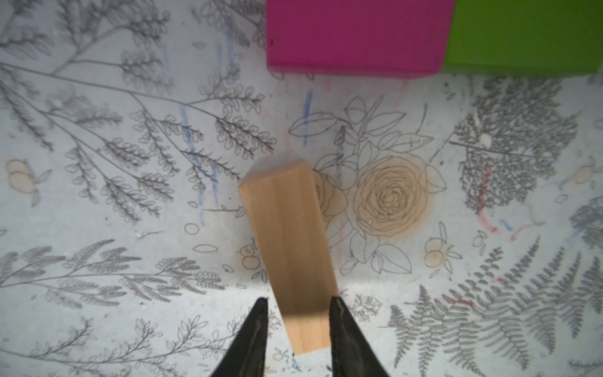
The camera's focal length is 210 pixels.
Input: What's the left-right and up-down distance between where the gripper is pointing and the magenta block located at (x=355, y=36)?
Output: 1.8cm right, then 9.8cm up
Input: Report the distance the green block located at (x=524, y=36) lies ahead of the fingertips along the gripper's heading.
Output: around 2.6cm
Input: sideways + vertical offset from gripper axis to the green block located at (x=524, y=36)
Output: 7.8cm right, then 9.9cm up
Input: Compute the depth of the magenta block located at (x=355, y=36) in camera coordinates.
Output: around 7.0cm
